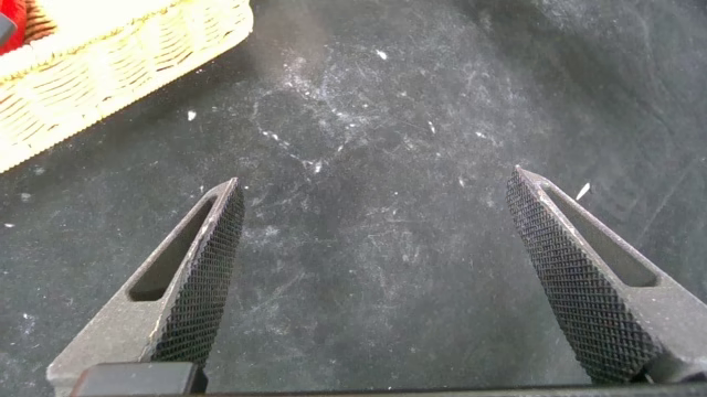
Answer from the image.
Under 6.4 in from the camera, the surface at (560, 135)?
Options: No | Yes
No
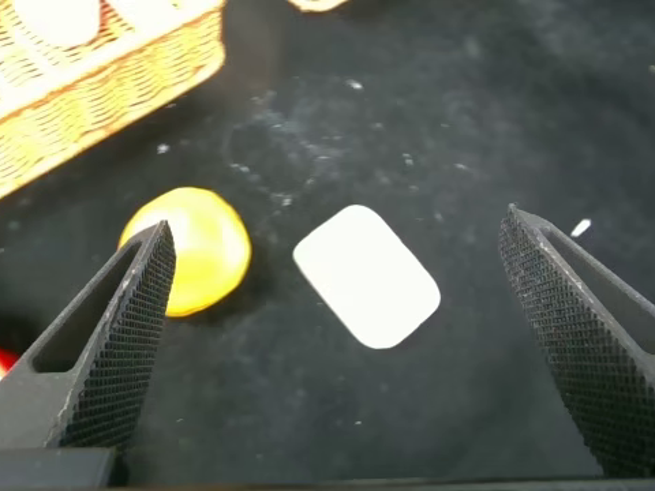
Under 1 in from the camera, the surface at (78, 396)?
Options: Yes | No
No
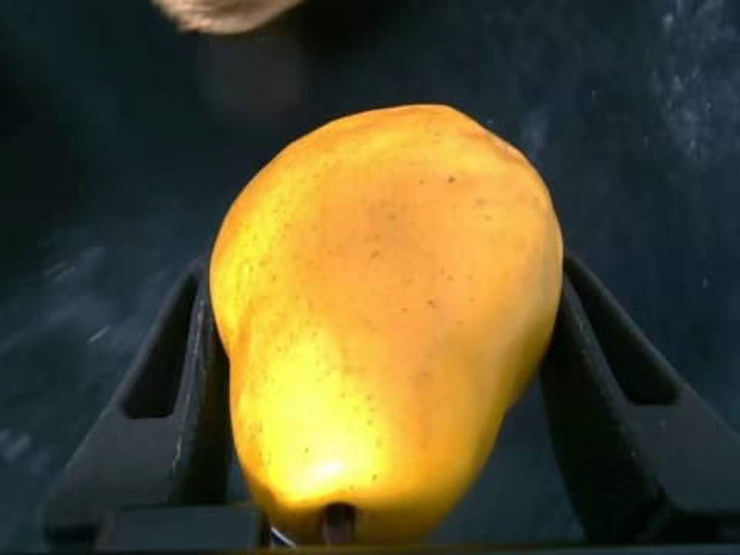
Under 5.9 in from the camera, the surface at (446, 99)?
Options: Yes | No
No
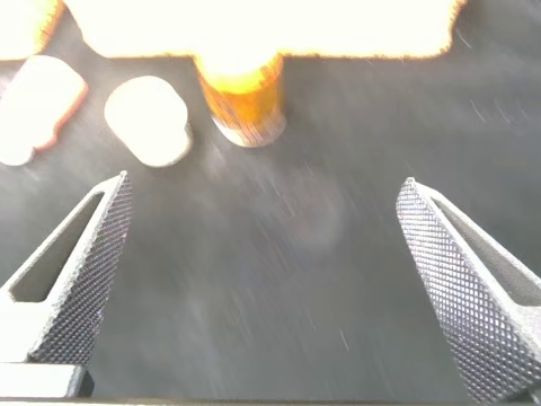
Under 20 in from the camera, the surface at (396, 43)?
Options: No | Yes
Yes
